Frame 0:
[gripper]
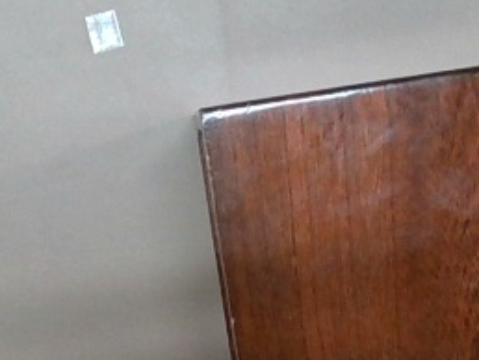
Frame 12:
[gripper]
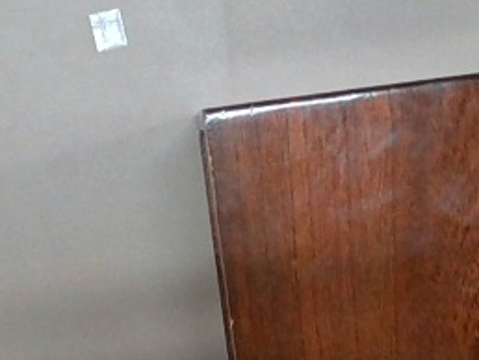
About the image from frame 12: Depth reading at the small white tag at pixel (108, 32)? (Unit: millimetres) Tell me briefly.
562 millimeters from the camera.
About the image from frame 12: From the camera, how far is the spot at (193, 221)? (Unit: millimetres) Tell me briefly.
Its depth is about 579 millimeters.
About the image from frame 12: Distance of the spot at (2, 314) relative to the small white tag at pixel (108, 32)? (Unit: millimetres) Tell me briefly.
I'd say 242 millimeters.
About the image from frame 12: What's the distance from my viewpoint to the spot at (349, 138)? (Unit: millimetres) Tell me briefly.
376 millimeters or so.
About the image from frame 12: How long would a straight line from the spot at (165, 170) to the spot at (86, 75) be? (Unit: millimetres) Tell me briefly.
97 millimeters
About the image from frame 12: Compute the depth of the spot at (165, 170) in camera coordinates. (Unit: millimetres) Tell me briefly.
574 millimeters.
